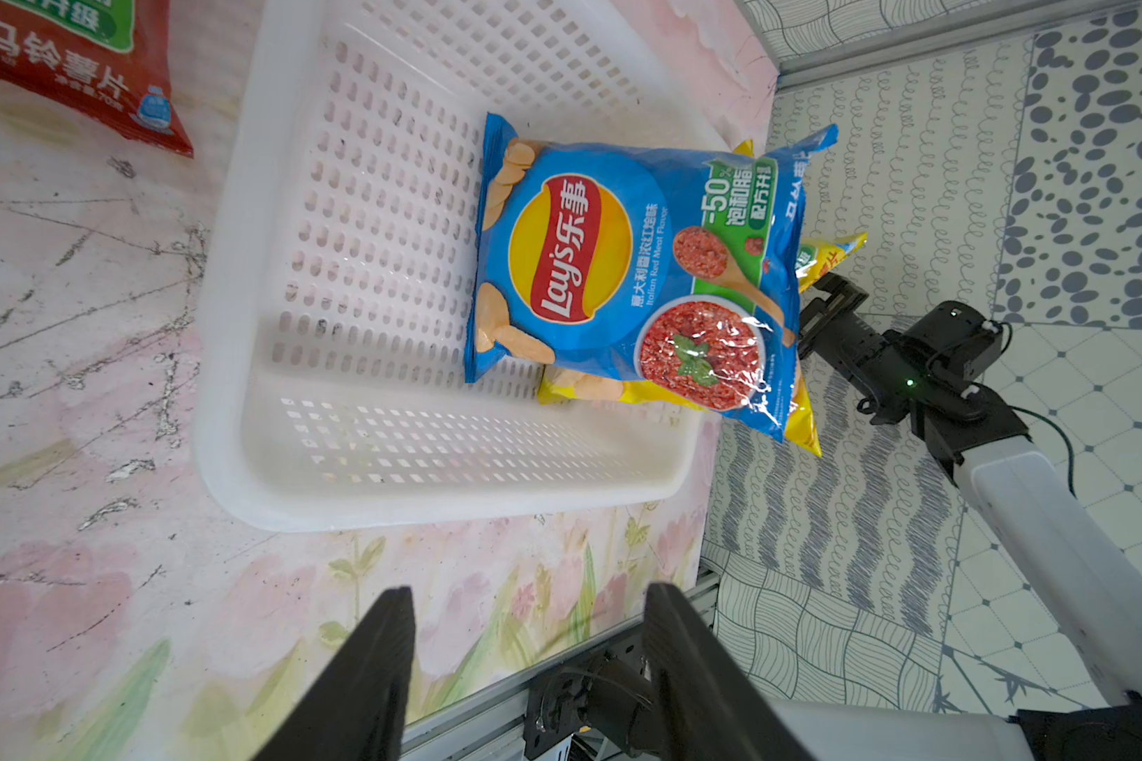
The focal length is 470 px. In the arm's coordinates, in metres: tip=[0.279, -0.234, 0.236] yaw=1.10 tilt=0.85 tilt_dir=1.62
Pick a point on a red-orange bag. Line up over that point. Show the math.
Red-orange bag: pixel (51, 14)
Going straight down, the gripper lands at: (303, 463)
Gap right in the picture ≈ -0.061 m
Gap up in the picture ≈ 0.148 m
Picture right, in the arm's axes = (cos(yaw), sin(yaw)) = (cos(1.10), sin(1.10)) = (0.454, 0.891)
Picture up, in the arm's axes = (-sin(yaw), cos(yaw)) = (-0.891, 0.454)
Move = gap right × picture right + gap up × picture up = -0.061 × (0.454, 0.891) + 0.148 × (-0.891, 0.454) = (-0.160, 0.013) m
Target = tip + move = (0.279, -0.234) + (-0.160, 0.013) = (0.119, -0.221) m
Distance to move = √((-0.160)² + 0.013²) = 0.161 m
Lined up to begin with (within 0.02 m)? 0.161 ≥ 0.02, so no
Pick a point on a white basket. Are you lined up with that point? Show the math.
White basket: pixel (409, 37)
Going straight down, the gripper lands at: (303, 463)
Gap right in the picture ≈ 0.086 m
Gap up in the picture ≈ 0.201 m
Picture right, in the arm's axes = (cos(yaw), sin(yaw)) = (cos(1.10), sin(1.10)) = (0.454, 0.891)
Picture up, in the arm's axes = (-sin(yaw), cos(yaw)) = (-0.891, 0.454)
Move = gap right × picture right + gap up × picture up = 0.086 × (0.454, 0.891) + 0.201 × (-0.891, 0.454) = (-0.140, 0.168) m
Target = tip + move = (0.279, -0.234) + (-0.140, 0.168) = (0.139, -0.066) m
Distance to move = √((-0.140)² + 0.168²) = 0.219 m
Lined up (within 0.02 m)? 0.219 ≥ 0.02, so no
